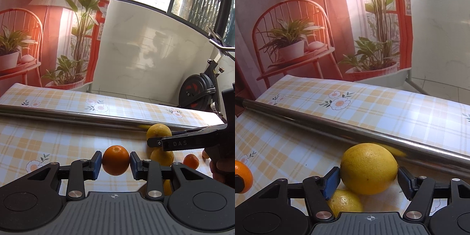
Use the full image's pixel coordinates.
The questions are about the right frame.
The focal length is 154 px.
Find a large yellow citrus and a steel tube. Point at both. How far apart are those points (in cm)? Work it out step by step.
Large yellow citrus: at (369, 168), depth ≈ 12.9 cm
Steel tube: at (417, 147), depth ≈ 17.1 cm
Gap in the image plane ≈ 5.7 cm
Depth gap = 17.1 − 12.9 = 4.2 cm
Straight-line distance = √(gap in the image plane² + depth gap²) = √(5.7² + 4.2²) = 7.1 cm
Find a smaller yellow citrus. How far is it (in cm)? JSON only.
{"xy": [345, 202], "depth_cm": 12.6}
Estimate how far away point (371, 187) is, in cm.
13.3
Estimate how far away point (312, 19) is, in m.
0.556
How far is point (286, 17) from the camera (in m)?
0.494
